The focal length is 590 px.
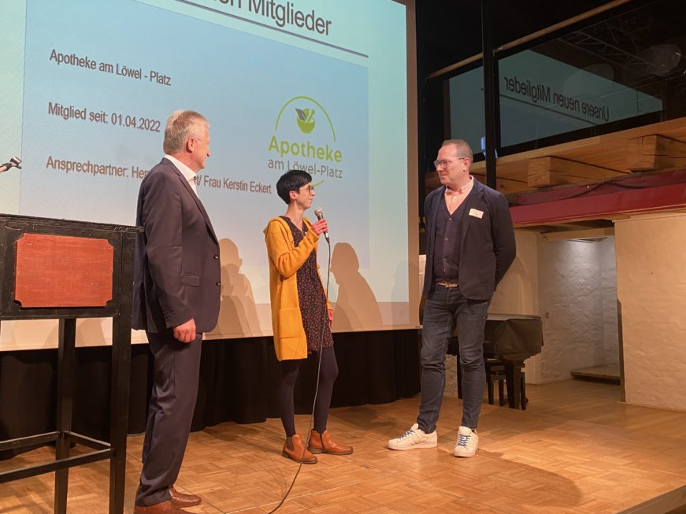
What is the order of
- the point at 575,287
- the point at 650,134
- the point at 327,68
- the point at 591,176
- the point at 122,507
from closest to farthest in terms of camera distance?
the point at 122,507
the point at 327,68
the point at 650,134
the point at 591,176
the point at 575,287

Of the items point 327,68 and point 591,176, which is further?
point 591,176

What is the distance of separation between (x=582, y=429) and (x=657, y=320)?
8.88 ft

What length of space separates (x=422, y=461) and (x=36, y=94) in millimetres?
2427

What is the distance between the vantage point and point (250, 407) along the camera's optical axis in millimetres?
3523

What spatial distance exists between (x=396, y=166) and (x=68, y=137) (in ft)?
6.94

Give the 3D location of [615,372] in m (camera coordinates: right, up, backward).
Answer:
(3.29, -1.40, -7.32)

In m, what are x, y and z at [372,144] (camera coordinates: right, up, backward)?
(0.20, 0.75, -3.93)

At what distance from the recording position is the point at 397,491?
2257mm

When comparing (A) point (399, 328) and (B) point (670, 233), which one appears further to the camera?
(B) point (670, 233)

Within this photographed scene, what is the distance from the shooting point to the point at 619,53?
5.25 m

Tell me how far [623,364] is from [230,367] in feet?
13.6

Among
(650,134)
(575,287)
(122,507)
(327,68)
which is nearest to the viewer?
(122,507)

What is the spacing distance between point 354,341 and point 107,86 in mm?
2298

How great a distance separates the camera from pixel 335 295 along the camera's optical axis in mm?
3731

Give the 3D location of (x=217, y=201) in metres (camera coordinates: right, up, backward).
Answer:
(-0.69, 0.30, -3.23)

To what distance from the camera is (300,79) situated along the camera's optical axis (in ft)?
11.8

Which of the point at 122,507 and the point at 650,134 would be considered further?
the point at 650,134

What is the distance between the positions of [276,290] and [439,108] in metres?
5.11

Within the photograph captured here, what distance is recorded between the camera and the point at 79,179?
279 centimetres

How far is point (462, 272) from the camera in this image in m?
2.76

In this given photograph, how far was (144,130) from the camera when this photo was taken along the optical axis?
300 centimetres

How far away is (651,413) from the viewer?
210 inches
